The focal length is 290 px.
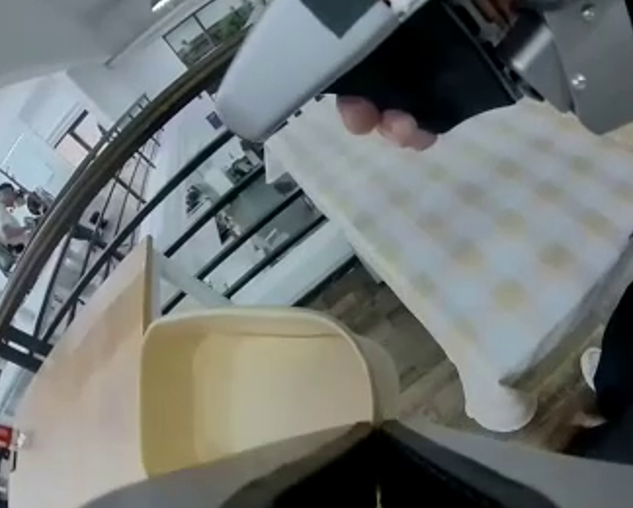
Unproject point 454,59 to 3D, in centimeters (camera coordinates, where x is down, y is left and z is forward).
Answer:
(-9.0, -5.8, 11.2)

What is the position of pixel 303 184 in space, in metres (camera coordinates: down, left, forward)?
(-0.148, 0.029, 0.629)

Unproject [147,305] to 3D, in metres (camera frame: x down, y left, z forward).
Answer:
(0.124, 0.432, 0.715)

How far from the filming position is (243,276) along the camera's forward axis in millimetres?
1404

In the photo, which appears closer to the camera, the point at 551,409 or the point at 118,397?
the point at 118,397

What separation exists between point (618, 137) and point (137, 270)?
1146 mm

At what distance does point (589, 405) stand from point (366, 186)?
942 mm

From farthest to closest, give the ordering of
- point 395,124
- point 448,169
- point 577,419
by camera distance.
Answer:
point 577,419 → point 448,169 → point 395,124

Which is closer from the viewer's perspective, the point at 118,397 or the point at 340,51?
the point at 340,51

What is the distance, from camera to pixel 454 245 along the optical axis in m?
0.350

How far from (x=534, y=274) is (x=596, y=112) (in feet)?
0.826

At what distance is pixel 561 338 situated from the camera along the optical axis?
237 millimetres

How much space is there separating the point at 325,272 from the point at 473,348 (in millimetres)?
1128

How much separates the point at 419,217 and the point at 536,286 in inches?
7.45

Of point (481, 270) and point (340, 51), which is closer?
point (340, 51)

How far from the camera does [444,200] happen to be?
15.69 inches

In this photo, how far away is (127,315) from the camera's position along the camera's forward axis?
731 millimetres

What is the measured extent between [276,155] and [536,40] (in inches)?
28.85

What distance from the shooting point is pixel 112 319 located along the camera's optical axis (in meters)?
0.779

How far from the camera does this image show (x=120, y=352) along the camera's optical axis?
654 mm

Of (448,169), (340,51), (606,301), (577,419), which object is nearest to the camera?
(340,51)

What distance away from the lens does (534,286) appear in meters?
0.266

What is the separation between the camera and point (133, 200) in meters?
3.419
